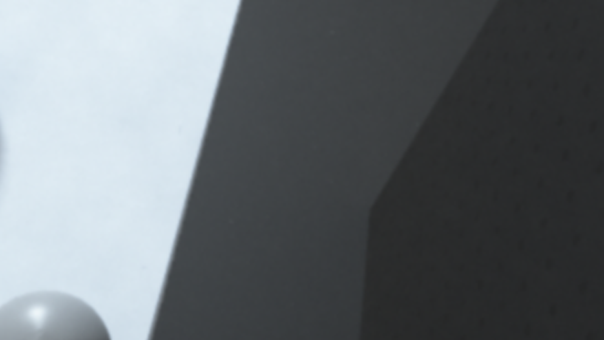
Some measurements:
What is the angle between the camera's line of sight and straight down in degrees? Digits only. 38
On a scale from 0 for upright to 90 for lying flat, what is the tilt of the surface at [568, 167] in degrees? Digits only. 0
